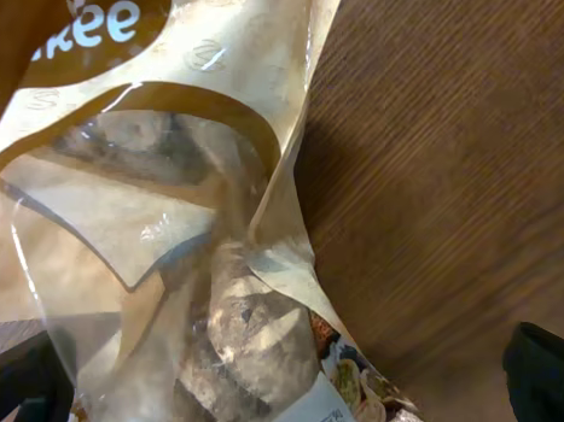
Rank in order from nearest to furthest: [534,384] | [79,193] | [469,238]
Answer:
[534,384]
[79,193]
[469,238]

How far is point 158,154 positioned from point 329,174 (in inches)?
2.51

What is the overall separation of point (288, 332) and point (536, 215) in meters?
0.10

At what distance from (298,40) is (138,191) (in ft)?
0.17

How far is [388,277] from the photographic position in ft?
0.49

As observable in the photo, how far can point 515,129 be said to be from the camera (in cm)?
13.1

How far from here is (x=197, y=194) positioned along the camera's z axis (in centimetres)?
10.3

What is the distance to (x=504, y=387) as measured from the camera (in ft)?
0.27

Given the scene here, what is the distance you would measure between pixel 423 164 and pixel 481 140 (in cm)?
2.2

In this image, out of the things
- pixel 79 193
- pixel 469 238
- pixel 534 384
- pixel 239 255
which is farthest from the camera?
pixel 469 238

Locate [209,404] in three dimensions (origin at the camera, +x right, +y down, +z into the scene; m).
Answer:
(-0.020, 0.053, 0.109)

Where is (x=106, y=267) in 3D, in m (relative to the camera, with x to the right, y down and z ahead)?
(-0.044, 0.014, 0.101)

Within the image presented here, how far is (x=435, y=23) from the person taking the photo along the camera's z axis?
4.82 inches

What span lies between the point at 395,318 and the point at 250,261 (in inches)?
2.88

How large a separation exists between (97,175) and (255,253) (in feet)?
0.15

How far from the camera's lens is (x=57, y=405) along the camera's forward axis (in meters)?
0.08

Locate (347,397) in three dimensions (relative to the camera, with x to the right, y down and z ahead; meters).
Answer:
(0.019, 0.054, 0.113)

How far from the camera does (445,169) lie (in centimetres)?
13.6

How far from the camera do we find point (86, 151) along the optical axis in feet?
0.29

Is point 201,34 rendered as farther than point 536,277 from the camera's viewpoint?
No

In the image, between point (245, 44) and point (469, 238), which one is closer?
point (245, 44)

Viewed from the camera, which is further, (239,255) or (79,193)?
(239,255)

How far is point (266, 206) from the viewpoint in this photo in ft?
0.38
